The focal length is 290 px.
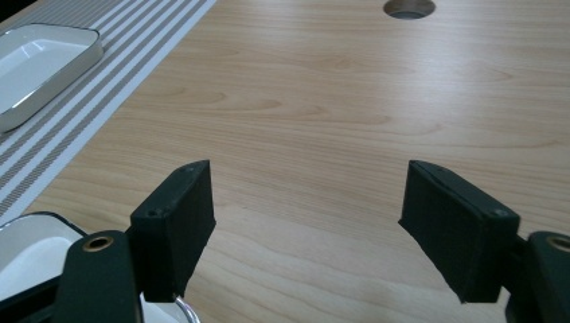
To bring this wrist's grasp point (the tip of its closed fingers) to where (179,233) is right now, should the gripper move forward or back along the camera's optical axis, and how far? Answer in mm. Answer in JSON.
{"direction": "back", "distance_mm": 41}

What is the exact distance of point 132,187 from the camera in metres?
0.202

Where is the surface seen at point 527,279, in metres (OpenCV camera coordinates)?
(0.051, 0.025, 0.061)

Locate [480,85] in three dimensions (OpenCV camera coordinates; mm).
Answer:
(145, -56, 214)

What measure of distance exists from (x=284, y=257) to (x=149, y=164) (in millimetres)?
123

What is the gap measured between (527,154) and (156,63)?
315 mm

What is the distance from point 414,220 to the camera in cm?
9.2

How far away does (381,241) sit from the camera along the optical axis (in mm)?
156

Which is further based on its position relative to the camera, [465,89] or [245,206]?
[465,89]

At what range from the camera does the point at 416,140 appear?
7.57 inches

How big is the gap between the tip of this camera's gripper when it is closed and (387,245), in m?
0.072

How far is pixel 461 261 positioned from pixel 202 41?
12.26 inches

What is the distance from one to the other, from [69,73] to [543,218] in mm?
391

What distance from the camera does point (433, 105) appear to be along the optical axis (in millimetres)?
208

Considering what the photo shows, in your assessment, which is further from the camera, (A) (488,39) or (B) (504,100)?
(A) (488,39)

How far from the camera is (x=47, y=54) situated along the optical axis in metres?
0.341

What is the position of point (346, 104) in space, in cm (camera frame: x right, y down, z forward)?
(4.7, -4.3, 22.2)

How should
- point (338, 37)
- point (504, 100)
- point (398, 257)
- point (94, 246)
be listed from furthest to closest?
point (338, 37)
point (504, 100)
point (398, 257)
point (94, 246)

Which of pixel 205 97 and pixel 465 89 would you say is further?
pixel 205 97

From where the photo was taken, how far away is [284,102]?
0.762 feet

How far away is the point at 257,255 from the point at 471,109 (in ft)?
0.569

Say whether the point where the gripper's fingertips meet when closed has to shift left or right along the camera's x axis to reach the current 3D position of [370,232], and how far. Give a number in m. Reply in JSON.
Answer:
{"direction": "right", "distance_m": 0.038}

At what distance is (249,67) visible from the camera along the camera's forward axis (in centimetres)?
26.9

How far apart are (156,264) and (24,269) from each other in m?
0.171

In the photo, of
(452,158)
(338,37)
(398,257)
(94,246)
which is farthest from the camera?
(338,37)

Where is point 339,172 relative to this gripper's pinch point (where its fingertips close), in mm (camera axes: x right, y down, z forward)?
(26, 1, 73)

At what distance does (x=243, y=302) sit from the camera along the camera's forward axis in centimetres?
14.7
